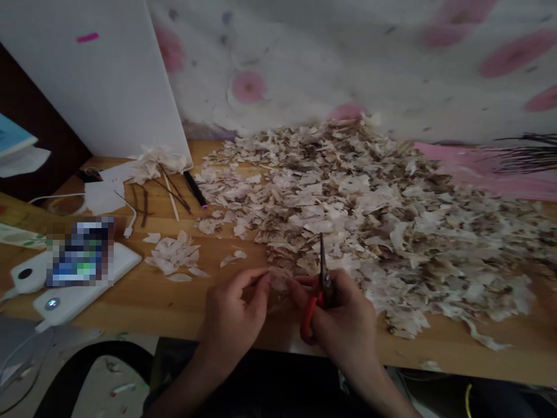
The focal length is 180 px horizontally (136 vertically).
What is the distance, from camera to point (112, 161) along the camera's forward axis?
1.365 ft

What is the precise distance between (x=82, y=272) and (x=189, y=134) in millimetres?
498

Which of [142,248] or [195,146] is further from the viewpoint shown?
[195,146]

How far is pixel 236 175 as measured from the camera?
16.96 inches

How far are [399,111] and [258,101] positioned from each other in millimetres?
329

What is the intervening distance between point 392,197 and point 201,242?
0.375m

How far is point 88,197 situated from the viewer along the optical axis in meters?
0.337

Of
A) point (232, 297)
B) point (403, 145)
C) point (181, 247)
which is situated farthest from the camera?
point (403, 145)

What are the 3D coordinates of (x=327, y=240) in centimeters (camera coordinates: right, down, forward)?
(7.5, 6.7, 31.7)

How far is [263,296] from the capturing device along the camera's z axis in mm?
210

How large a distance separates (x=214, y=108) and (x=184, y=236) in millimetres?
413

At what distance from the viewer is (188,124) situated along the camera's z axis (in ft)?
1.532

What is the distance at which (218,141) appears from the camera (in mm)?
538

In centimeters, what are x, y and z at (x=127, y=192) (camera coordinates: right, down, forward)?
(-35.5, -5.1, 36.8)

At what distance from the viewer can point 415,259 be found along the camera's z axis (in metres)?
0.312

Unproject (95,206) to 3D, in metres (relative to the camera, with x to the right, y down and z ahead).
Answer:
(-0.404, -0.006, 0.331)

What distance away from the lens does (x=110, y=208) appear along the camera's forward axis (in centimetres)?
33.8

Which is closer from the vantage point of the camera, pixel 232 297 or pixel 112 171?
pixel 232 297

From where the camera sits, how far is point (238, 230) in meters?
0.332

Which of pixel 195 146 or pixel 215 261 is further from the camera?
pixel 195 146

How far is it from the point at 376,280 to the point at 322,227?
12.4 centimetres

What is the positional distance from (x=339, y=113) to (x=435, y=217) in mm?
364

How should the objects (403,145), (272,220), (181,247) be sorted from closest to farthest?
(181,247)
(272,220)
(403,145)
